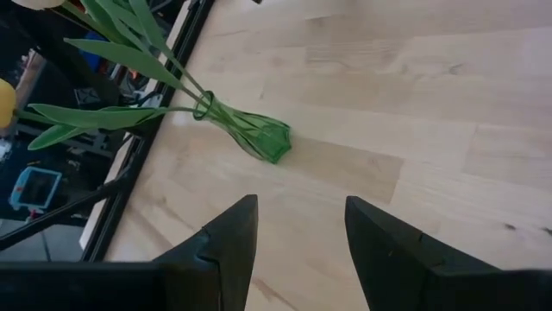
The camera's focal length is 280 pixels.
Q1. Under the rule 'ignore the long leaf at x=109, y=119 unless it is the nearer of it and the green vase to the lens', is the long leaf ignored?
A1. No

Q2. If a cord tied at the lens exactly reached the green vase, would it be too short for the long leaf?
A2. No

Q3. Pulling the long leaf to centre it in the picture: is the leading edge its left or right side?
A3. Right

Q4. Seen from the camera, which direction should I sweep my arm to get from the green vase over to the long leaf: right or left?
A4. Left

